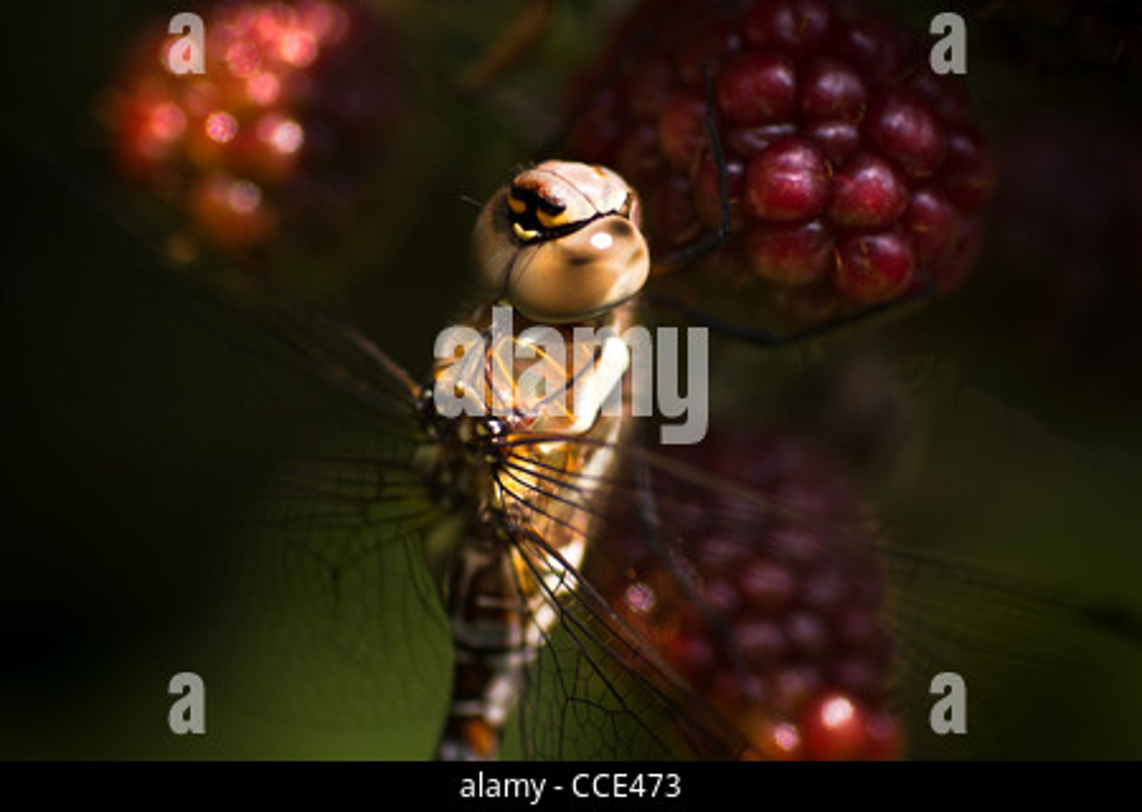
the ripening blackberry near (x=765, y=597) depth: 9 centimeters
